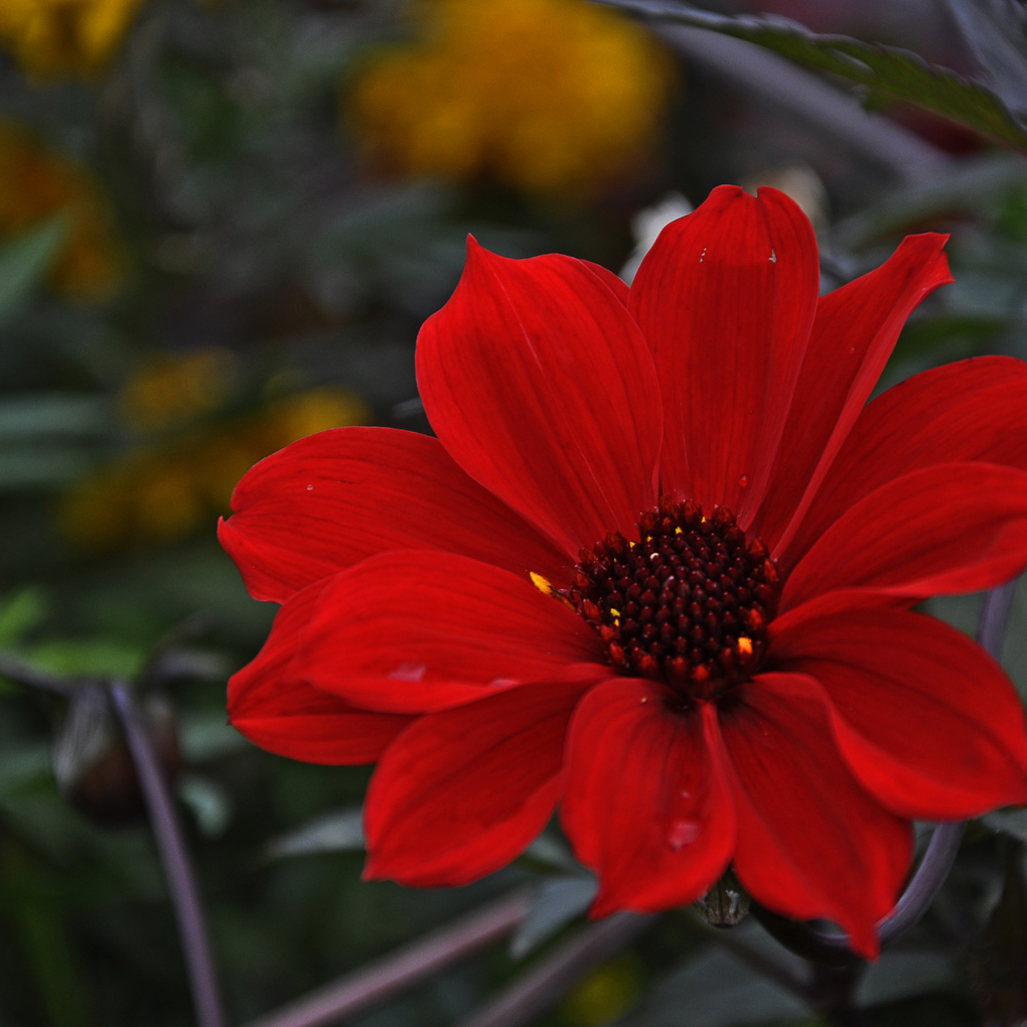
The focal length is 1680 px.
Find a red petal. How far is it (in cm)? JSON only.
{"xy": [365, 509], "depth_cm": 16.3}
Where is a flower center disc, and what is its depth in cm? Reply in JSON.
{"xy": [681, 598], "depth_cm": 17.0}
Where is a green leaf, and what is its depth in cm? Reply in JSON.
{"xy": [2, 421], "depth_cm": 29.6}
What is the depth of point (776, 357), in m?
0.166
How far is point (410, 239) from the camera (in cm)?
36.4
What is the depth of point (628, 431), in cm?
17.2
